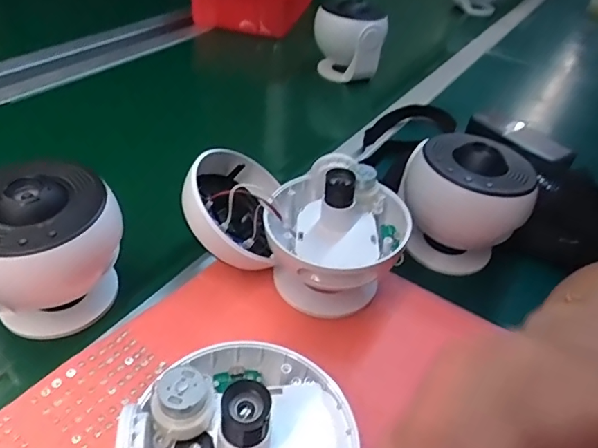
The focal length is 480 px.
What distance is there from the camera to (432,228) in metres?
0.49

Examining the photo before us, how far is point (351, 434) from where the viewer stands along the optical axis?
26.2cm

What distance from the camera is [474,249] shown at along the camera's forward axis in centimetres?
47.4

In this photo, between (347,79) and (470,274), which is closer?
(470,274)

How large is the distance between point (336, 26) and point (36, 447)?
69.3 centimetres

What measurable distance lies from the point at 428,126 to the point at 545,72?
0.48 metres

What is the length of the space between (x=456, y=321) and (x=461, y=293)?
75 millimetres

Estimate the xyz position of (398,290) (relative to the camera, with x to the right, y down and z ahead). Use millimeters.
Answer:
(88, 59, 432)

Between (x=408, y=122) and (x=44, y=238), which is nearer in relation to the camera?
(x=44, y=238)

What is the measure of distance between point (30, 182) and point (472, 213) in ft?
1.18

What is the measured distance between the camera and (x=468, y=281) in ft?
1.55

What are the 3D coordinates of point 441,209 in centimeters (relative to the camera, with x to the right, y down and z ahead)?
(13.6, -1.3, 46.1)

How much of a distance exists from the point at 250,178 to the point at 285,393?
10.00 inches

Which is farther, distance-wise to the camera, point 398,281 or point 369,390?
point 398,281

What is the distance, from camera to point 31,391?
33.5 centimetres

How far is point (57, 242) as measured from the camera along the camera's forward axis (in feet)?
1.09

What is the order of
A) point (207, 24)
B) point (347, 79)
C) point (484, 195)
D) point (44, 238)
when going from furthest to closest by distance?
point (207, 24) → point (347, 79) → point (484, 195) → point (44, 238)

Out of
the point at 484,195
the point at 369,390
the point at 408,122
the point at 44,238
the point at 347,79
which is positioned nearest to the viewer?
the point at 44,238

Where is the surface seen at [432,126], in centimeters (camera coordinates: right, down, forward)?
(19.5, -14.2, 70.9)

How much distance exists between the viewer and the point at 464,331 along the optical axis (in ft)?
1.34

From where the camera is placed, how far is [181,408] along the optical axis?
23.7 centimetres

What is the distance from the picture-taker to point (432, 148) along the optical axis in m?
0.45

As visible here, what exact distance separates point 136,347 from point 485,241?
1.069 feet
